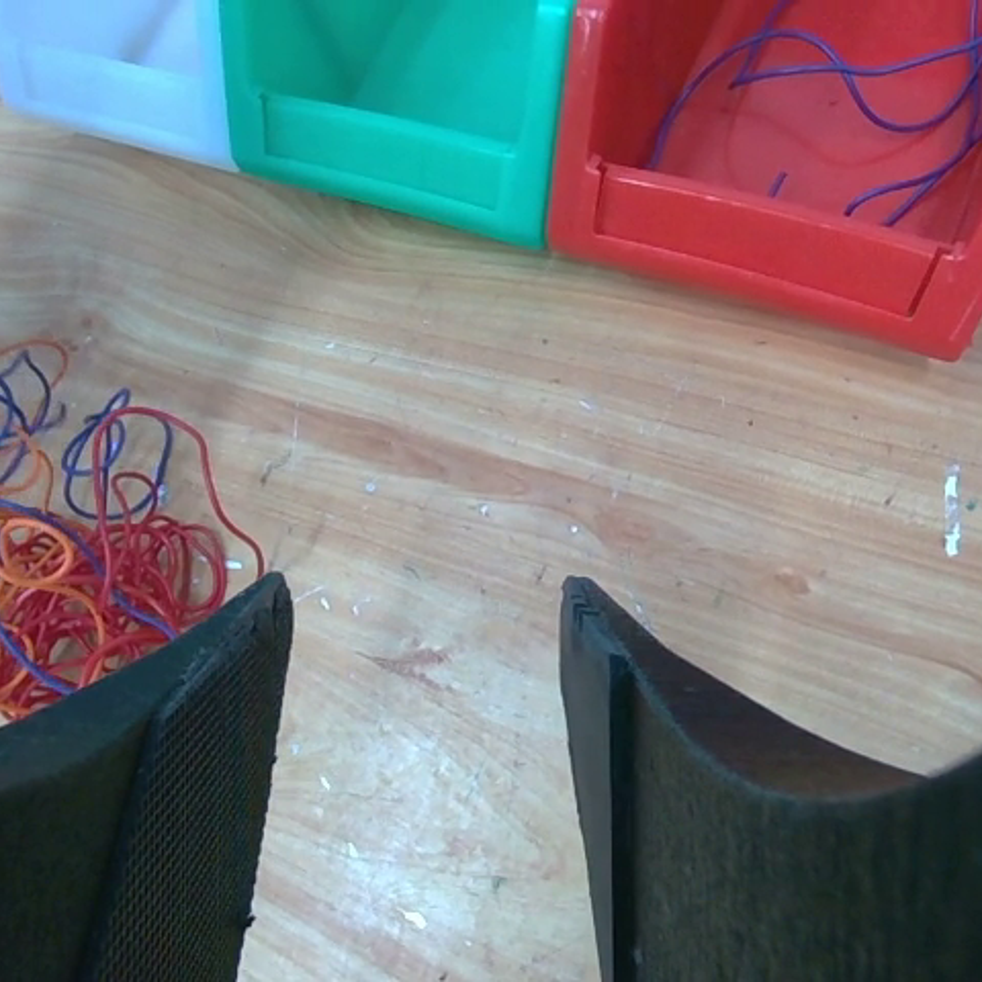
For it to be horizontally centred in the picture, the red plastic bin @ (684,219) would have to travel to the left.
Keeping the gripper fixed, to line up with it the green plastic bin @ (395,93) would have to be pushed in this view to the right.
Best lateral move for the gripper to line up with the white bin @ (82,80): left.
